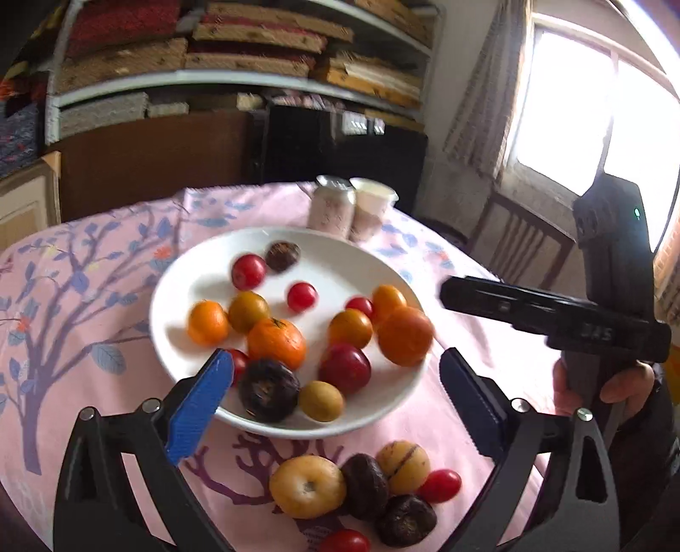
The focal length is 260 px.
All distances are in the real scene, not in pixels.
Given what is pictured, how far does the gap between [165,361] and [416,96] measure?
5.412ft

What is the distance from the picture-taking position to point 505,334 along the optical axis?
28.5cm

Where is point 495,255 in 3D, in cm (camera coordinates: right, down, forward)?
(55.8, -8.4, 79.3)

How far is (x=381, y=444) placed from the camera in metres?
0.166

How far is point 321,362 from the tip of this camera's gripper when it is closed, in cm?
5.6

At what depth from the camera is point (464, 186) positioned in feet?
4.320

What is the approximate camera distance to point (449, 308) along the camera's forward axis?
13.3 cm

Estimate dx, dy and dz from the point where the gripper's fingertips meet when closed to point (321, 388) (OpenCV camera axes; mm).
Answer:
(-9, 36, 28)

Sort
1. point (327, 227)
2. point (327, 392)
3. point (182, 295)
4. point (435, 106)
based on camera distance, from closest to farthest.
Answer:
point (327, 392) < point (182, 295) < point (327, 227) < point (435, 106)

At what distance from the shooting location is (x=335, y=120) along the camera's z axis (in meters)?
0.978

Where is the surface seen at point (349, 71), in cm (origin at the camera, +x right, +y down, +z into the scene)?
(5.8, -95.1, 91.1)

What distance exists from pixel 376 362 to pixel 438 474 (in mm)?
114

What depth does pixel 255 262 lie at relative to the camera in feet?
0.813

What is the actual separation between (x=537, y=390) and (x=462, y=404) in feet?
0.812

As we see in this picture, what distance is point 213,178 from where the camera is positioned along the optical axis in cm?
89.7

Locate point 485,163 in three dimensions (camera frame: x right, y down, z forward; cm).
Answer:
(76.4, -59.6, 108.3)

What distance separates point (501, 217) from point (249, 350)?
0.939 meters

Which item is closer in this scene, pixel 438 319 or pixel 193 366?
pixel 193 366

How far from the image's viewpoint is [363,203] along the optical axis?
368 mm

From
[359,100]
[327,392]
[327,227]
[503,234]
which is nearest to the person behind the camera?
[327,392]

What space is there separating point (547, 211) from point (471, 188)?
46.7cm

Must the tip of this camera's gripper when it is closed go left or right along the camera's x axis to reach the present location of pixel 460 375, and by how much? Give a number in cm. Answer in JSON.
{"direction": "right", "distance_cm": 4.8}

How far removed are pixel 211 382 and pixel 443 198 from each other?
1614 mm

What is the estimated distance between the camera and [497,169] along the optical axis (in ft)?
3.433

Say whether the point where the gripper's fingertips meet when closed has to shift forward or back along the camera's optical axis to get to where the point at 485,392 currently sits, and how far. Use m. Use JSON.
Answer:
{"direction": "back", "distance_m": 0.058}

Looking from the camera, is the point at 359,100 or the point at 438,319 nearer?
the point at 438,319

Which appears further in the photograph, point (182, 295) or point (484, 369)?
point (484, 369)
